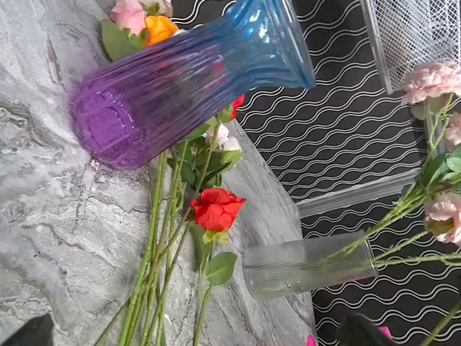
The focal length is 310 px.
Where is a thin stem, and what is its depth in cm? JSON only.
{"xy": [201, 320], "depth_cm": 38.4}
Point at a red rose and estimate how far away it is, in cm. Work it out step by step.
Pixel: (216, 208)
Endpoints: (195, 199), (235, 219)
Size in the image = √((235 − 195)² + (219 − 199)²) = 45 px
Real size ≈ 6.0 cm
Depth = focal length × real size ÷ size in the image = 310 × 6.0 ÷ 45 = 41.3 cm
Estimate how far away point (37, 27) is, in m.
0.308
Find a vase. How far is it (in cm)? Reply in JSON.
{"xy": [149, 97], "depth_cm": 27.3}
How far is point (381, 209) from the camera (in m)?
0.905
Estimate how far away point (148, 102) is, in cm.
27.5
